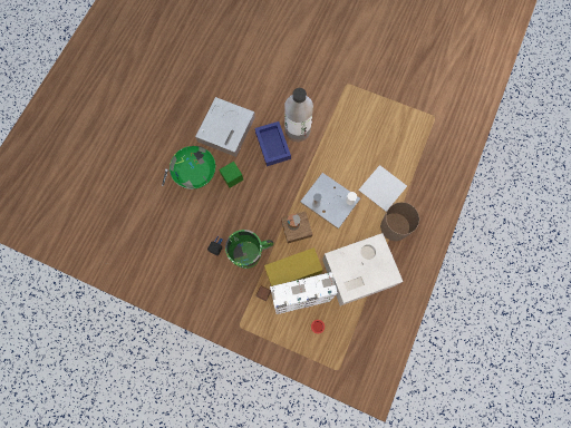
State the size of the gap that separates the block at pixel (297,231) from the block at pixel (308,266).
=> roughly 3.6 cm
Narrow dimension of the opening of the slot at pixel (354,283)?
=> roughly 2.0 cm
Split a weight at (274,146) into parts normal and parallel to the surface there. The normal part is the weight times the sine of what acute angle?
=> roughly 89 degrees
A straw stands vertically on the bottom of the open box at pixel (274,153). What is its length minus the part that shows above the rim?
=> roughly 1.7 cm
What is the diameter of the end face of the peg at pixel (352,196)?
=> roughly 2.2 cm
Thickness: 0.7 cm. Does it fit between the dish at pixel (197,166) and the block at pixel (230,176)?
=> yep
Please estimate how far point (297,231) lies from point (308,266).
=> roughly 9.7 cm
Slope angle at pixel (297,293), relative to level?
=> roughly 0 degrees
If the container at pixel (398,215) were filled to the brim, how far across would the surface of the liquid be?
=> roughly 7.3 cm
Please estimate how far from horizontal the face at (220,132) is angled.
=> roughly 0 degrees
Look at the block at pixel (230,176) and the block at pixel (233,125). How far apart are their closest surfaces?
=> roughly 2.6 cm
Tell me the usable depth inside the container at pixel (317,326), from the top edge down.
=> roughly 1.4 cm
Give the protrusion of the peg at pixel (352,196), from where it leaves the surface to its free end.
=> roughly 3.4 cm
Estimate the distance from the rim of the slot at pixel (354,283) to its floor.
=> roughly 1.1 cm
